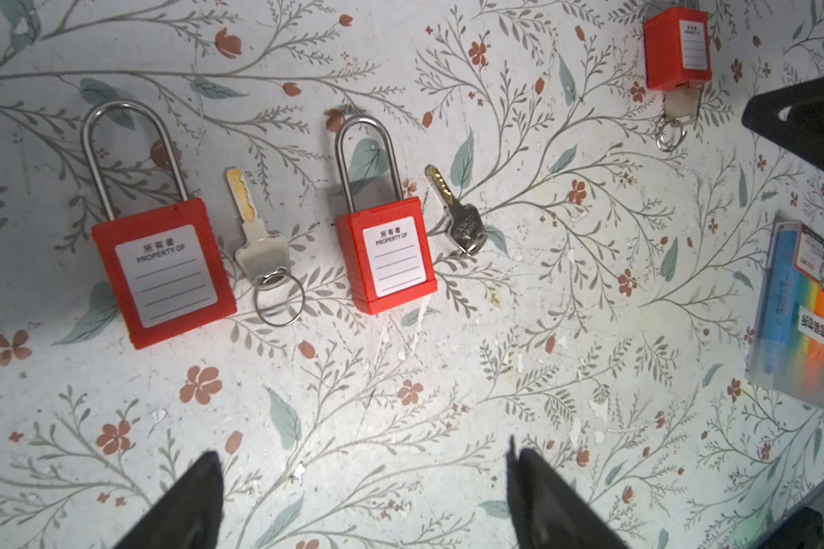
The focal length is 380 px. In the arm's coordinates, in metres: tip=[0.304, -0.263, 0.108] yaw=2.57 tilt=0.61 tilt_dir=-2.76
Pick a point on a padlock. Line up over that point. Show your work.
Padlock: at (159, 249)
Spot straight below the gripper: (287, 373)
Error right in the picture: about -0.052 m
Error up in the picture: about 0.053 m
Picture right, in the arm's axes = (cos(yaw), sin(yaw)) = (cos(2.57), sin(2.57)) = (-0.841, 0.541)
Picture up, in the arm's axes = (-sin(yaw), cos(yaw)) = (-0.541, -0.841)
Move = error right * picture right + error up * picture up = -0.052 * (-0.841, 0.541) + 0.053 * (-0.541, -0.841) = (0.015, -0.073) m
Goal = tip + move = (0.304, -0.263) + (0.015, -0.073) = (0.319, -0.336) m
Length of the move = sqrt(0.015^2 + (-0.073)^2) = 0.075 m
Lined up to begin with (within 0.02 m)? 0.075 >= 0.02, so no
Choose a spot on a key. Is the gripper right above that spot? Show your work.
Key: at (466, 230)
Spot straight below the gripper: (287, 373)
Error right in the picture: about 0.099 m
Error up in the picture: about 0.066 m
Picture right, in the arm's axes = (cos(yaw), sin(yaw)) = (cos(2.57), sin(2.57)) = (-0.841, 0.541)
Picture up, in the arm's axes = (-sin(yaw), cos(yaw)) = (-0.541, -0.841)
Move = error right * picture right + error up * picture up = 0.099 * (-0.841, 0.541) + 0.066 * (-0.541, -0.841) = (-0.119, -0.002) m
Goal = tip + move = (0.304, -0.263) + (-0.119, -0.002) = (0.185, -0.265) m
Length of the move = sqrt((-0.119)^2 + (-0.002)^2) = 0.119 m
Lined up (within 0.02 m)? 0.119 >= 0.02, so no
